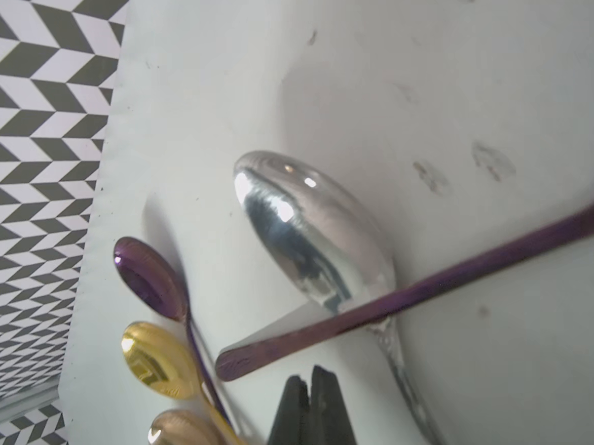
### If the picture were gradually cropped from its left side, which of the round-bowled silver spoon at pixel (323, 238) or the gold spoon at pixel (158, 357) would survive longer?
the round-bowled silver spoon

### Taking horizontal pixel position as a number rising toward the right, does the round-bowled silver spoon at pixel (323, 238) score higher than the gold spoon at pixel (158, 357)?
yes

### Would the round-bowled silver spoon at pixel (323, 238) need a longer hook than the gold spoon at pixel (158, 357) to pull it in to the camera?
no

